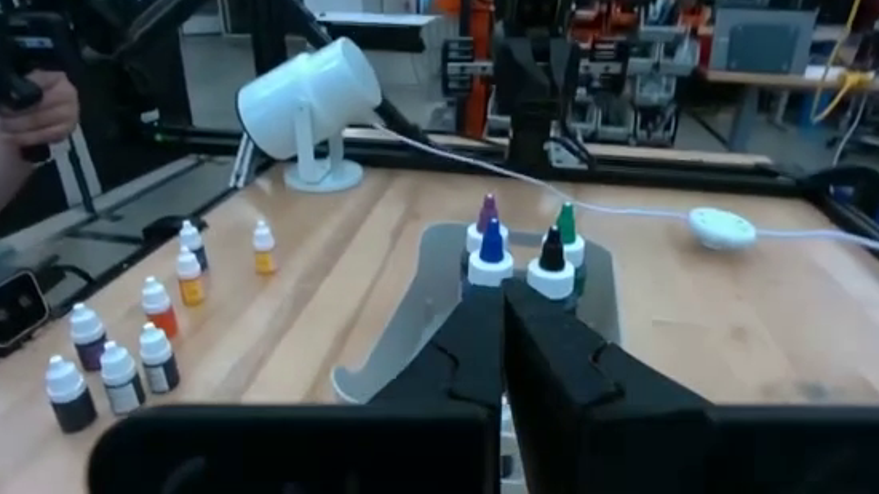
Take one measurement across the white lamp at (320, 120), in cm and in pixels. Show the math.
True span ≈ 17.0 cm
Opposite edges: (287, 63), (356, 183)
Apparent span = √((356 − 287)² + (183 − 63)²) = 138 px
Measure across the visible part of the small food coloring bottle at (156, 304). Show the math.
True span ≈ 4.9 cm
Opposite edges: (145, 280), (172, 338)
Apparent span = √((172 − 145)² + (338 − 280)²) = 64 px
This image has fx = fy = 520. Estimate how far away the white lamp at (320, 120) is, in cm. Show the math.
Depth = focal length × true span / apparent span = 520 × 17.0 / 138 = 64.1 cm
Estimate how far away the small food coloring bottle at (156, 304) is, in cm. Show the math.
Depth = focal length × true span / apparent span = 520 × 4.9 / 64 = 39.8 cm
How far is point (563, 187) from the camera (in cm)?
68.3
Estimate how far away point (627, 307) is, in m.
0.44
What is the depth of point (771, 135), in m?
3.23
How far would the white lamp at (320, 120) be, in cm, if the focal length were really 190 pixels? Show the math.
Depth = focal length × true span / apparent span = 190 × 17.0 / 138 = 23.4 cm
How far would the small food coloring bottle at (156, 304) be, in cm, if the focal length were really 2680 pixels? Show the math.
Depth = focal length × true span / apparent span = 2680 × 4.9 / 64 = 205.2 cm
